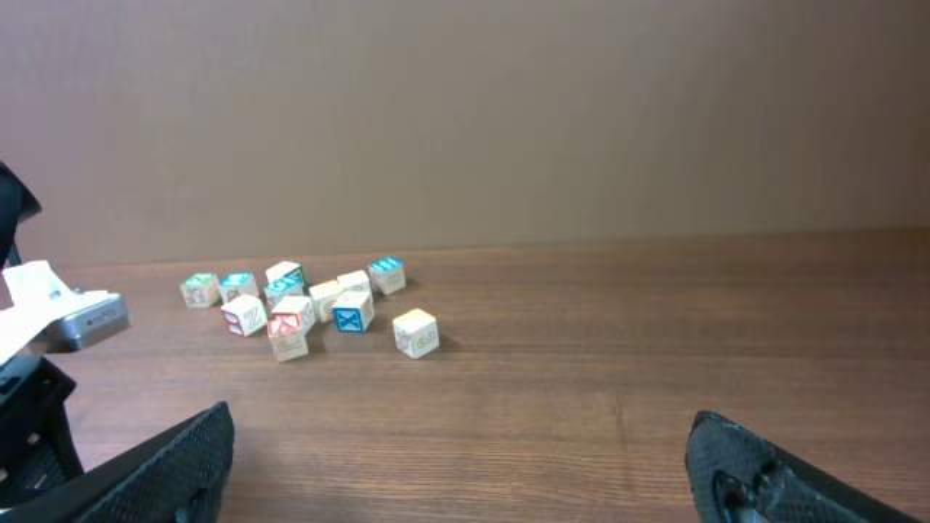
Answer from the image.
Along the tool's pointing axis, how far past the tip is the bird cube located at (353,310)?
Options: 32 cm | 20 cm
32 cm
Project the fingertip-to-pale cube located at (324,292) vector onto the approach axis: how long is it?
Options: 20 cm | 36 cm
36 cm
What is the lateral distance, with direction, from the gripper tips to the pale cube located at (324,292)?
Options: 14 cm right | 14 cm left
14 cm left
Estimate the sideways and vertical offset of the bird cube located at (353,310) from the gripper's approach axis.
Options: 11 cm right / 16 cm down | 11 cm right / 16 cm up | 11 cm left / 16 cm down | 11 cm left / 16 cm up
11 cm left / 16 cm down
